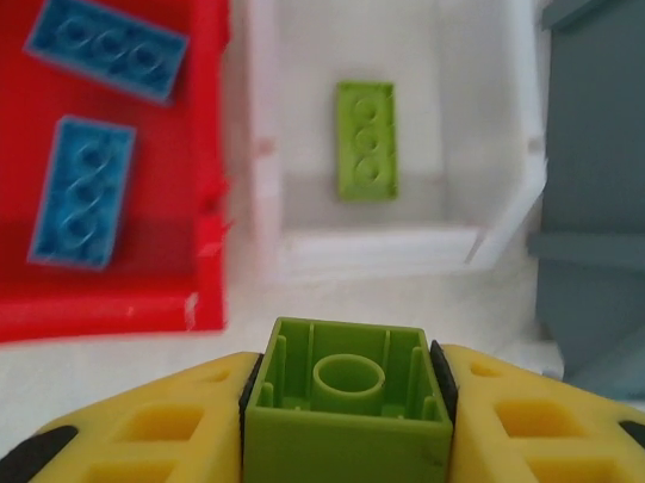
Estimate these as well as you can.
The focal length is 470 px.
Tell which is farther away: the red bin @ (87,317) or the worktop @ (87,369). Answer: worktop
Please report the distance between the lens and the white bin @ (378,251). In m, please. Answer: 0.216
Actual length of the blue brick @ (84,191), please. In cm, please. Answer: 6.5
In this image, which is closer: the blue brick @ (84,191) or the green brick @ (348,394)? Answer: green brick
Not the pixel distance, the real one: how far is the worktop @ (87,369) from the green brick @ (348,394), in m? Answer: 0.199
